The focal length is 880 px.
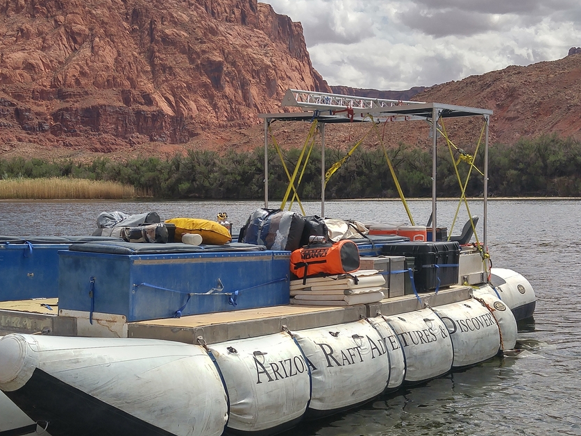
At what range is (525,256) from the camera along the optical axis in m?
32.2

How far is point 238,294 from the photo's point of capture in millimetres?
10215

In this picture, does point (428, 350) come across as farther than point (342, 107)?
No

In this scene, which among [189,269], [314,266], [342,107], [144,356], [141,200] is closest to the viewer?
[144,356]

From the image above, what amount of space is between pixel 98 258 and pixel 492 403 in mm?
5675

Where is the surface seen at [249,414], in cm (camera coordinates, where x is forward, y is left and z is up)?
(845, 40, -191)

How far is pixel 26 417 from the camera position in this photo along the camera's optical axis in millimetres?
7797

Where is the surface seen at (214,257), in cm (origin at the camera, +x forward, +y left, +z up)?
(976, 86, -45)

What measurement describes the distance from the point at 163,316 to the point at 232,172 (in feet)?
228

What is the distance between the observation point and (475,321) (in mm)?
13594

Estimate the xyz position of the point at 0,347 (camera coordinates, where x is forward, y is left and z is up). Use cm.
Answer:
(663, 225, -100)

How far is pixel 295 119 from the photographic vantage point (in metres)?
15.1

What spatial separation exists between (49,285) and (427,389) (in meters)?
5.32

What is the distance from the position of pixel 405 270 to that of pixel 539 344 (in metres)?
4.27

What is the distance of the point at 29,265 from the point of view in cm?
1063

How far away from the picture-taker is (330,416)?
403 inches

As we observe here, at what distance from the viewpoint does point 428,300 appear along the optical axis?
13.0 meters

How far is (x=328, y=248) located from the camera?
11168 millimetres

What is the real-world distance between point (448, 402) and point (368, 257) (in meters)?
2.23

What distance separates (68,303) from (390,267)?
16.2 feet

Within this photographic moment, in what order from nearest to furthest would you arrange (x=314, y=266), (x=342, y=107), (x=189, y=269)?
1. (x=189, y=269)
2. (x=314, y=266)
3. (x=342, y=107)

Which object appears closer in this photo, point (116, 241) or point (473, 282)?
point (116, 241)

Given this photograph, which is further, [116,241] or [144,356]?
[116,241]
